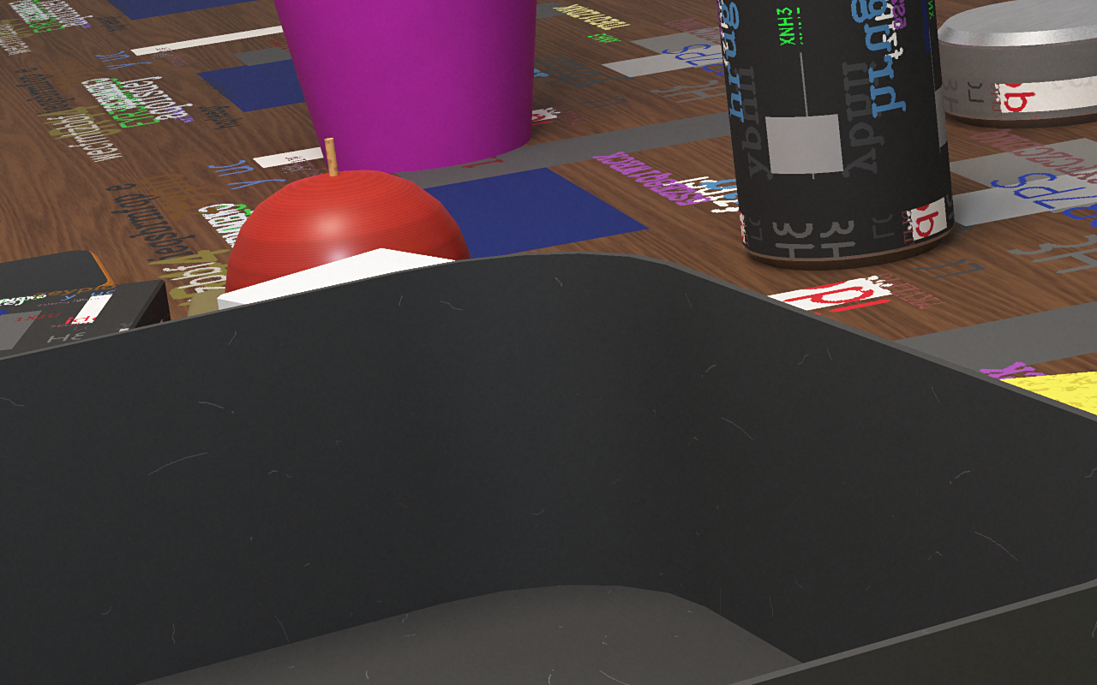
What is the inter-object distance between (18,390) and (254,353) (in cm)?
5.0

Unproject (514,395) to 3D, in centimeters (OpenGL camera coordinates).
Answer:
(-0.7, -1.1, -64.4)

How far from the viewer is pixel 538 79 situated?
1.312 metres

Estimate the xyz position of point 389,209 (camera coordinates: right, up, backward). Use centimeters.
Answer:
(-4.3, 3.6, -80.7)

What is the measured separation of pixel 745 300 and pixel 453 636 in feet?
0.341

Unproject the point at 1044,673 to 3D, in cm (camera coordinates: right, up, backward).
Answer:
(6.6, -4.4, -40.2)

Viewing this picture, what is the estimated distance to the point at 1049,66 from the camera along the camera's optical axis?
106.9cm

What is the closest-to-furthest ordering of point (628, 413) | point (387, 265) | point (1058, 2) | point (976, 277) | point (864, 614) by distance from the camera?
point (864, 614)
point (628, 413)
point (387, 265)
point (976, 277)
point (1058, 2)

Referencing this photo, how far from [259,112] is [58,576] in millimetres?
716

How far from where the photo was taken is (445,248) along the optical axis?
0.813m

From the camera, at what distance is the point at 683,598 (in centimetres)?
63.7

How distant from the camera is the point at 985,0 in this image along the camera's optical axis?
1.370 meters

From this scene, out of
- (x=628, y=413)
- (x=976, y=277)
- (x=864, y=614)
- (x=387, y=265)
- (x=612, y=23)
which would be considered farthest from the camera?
(x=612, y=23)

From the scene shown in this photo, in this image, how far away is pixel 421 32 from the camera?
1123 mm

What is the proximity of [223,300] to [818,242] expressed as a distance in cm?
22.4

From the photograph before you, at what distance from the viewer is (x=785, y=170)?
906mm

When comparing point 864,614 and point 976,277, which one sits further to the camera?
point 976,277

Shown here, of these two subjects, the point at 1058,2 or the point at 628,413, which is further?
the point at 1058,2

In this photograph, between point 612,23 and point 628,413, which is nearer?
point 628,413

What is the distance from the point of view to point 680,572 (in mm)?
636

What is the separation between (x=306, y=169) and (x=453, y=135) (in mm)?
69

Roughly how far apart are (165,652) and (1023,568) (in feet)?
0.669

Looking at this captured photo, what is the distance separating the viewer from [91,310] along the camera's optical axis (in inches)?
32.00
